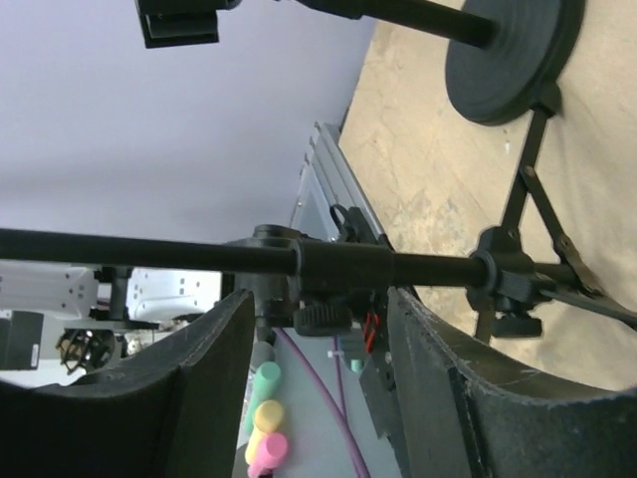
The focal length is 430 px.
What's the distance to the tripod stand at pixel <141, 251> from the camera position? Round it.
About 6 in
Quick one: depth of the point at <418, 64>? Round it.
About 16 in
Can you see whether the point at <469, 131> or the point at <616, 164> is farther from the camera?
The point at <469, 131>
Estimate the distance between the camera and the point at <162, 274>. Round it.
About 18 in
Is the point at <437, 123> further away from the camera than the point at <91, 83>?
No
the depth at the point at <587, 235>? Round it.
About 9 in
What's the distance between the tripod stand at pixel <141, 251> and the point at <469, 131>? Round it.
About 10 in
